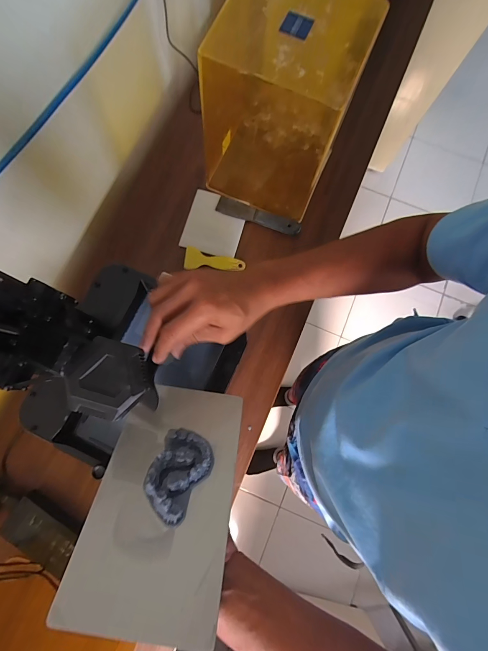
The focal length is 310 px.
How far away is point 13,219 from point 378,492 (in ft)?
1.97

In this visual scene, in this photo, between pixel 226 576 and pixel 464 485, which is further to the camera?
pixel 226 576

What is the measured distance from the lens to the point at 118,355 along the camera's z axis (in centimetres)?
28.5

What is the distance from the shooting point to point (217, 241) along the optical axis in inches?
25.63

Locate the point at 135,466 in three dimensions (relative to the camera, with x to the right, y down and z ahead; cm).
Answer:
(-12.9, 16.6, 36.5)

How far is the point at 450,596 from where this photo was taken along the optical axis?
19.9 cm

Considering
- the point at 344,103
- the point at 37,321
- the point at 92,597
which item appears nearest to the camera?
the point at 92,597

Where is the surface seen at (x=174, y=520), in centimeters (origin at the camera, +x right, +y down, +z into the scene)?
(-6.7, 18.6, 29.7)

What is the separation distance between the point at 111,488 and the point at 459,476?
0.33 m

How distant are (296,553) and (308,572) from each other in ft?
0.25

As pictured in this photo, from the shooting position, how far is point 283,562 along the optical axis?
1267 millimetres

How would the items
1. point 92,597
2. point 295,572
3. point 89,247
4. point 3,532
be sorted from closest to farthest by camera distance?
point 92,597 → point 3,532 → point 89,247 → point 295,572

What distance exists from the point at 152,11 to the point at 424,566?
82.3 centimetres

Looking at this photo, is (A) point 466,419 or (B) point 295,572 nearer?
(A) point 466,419

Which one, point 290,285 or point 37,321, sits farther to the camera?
point 290,285

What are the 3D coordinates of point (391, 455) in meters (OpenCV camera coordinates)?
(0.131, 0.116, 0.281)

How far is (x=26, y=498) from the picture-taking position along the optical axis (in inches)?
20.23

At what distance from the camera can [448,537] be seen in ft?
0.70

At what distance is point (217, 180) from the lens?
64.8cm

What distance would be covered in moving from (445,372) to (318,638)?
0.898 feet

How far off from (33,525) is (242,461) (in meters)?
0.36

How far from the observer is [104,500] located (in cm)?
32.5

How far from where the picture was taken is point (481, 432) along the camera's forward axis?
206 millimetres
